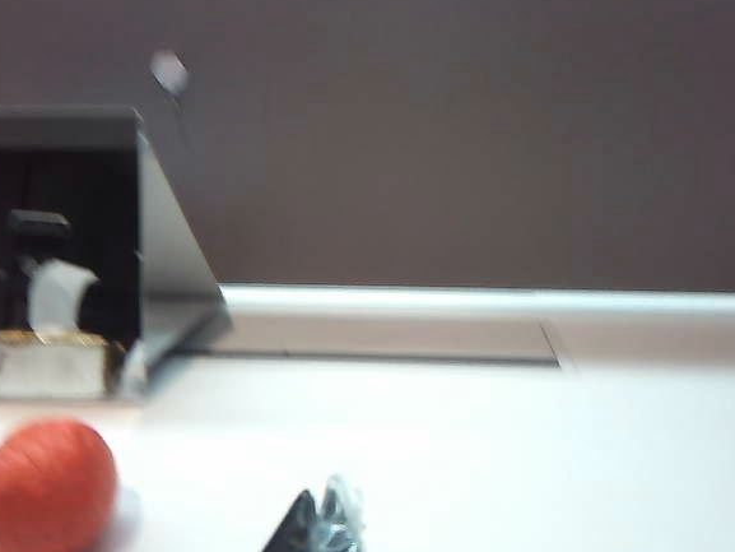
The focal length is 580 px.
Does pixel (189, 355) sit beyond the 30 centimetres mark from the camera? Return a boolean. true
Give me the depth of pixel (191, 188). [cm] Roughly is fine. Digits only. 61
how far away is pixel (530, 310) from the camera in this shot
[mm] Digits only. 635
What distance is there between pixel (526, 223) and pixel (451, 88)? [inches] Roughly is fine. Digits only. 6
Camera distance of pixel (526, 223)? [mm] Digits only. 604
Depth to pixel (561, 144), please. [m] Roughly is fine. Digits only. 0.57
